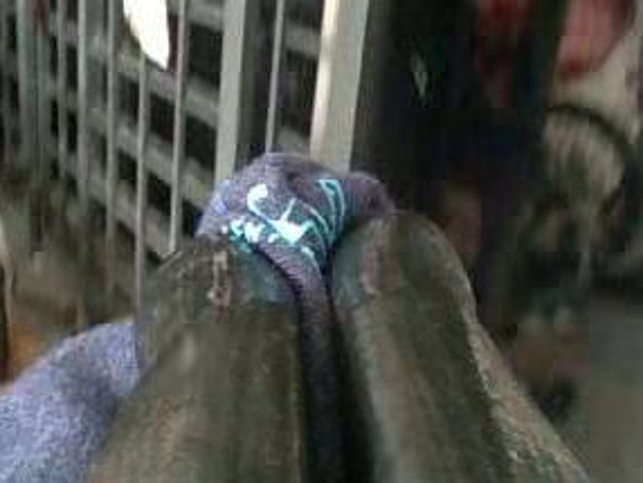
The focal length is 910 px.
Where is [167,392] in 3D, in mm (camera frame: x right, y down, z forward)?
(-11, 11, 64)

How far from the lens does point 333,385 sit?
7.4cm

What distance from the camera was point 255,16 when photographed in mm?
1089

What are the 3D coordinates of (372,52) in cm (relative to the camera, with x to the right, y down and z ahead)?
(5.2, -20.4, 98.1)

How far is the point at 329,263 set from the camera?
0.286 feet

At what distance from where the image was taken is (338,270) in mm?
84

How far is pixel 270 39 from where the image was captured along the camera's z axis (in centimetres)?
110.8

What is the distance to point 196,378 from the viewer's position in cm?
6.5

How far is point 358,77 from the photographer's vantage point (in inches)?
38.60

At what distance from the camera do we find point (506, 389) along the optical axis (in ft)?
0.227

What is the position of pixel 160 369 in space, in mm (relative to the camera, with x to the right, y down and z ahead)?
(-12, 9, 66)

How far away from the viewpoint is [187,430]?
0.061 meters

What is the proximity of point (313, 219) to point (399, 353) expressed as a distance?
0.023 meters

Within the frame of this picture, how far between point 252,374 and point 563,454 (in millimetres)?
22
